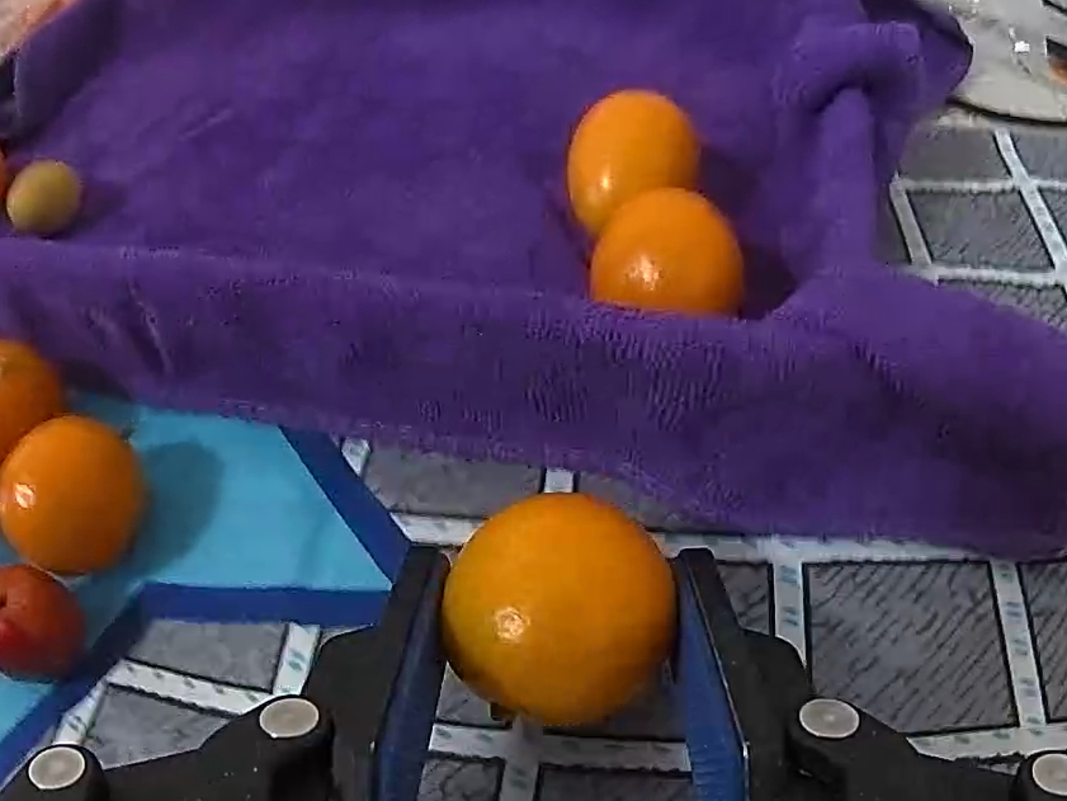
Input: Tell me how wide the orange is. Roughly is fine. Tell me briefly.
Output: That'd be about 0.03 m.
Input: Tell me which of the small green fruit at column 43, row 197 and the small red fruit at column 27, row 622 sits nearer to the lens. Tell me briefly.
Output: That would be the small red fruit.
Input: Which would the camera see as farther away: the purple towel or the orange? Tell me briefly.
Output: The farther one is the purple towel.
